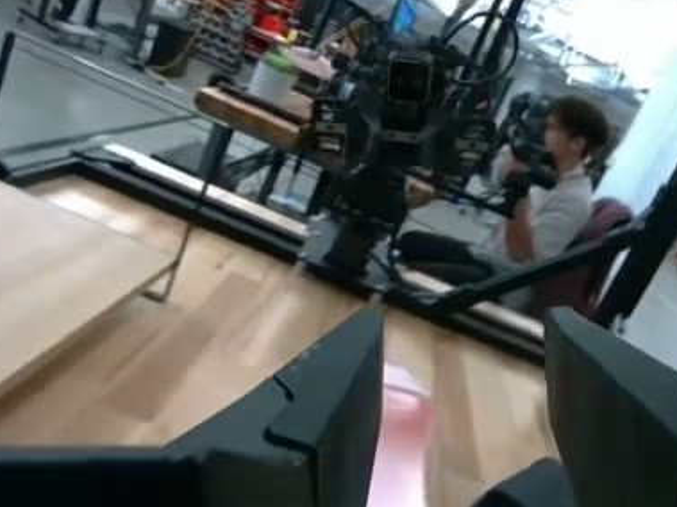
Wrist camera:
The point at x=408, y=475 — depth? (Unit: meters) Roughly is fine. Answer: 0.43 meters
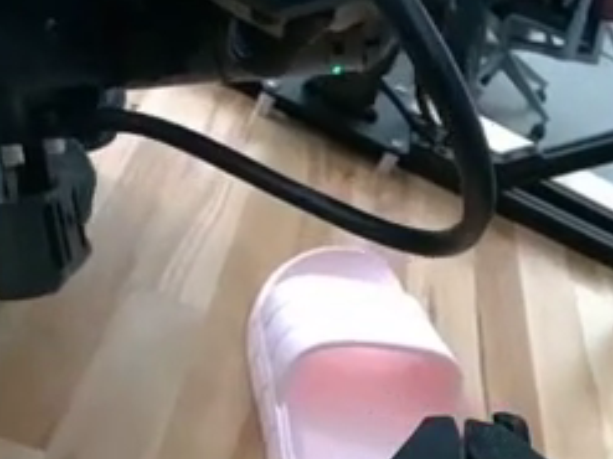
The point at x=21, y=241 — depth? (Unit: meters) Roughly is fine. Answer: 0.30 meters
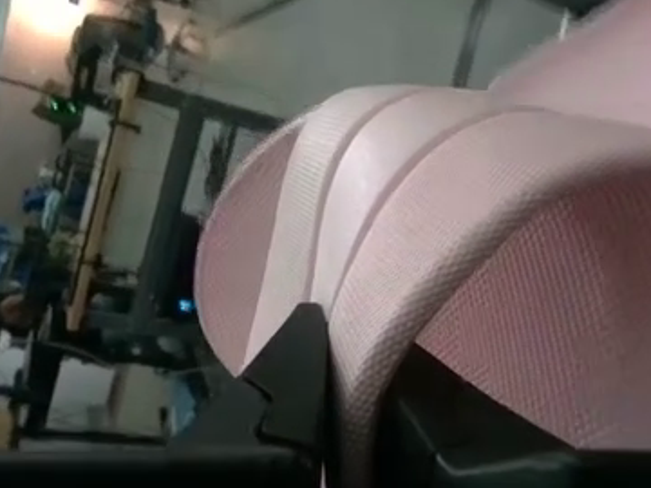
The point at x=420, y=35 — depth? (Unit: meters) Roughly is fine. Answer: 2.18 meters
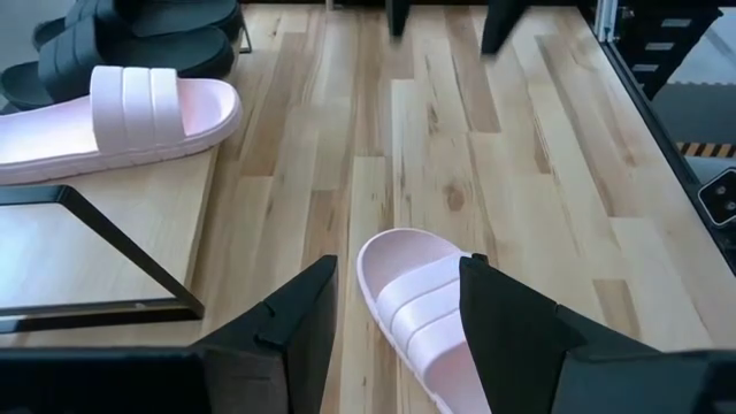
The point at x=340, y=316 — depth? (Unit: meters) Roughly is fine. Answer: 0.32 meters
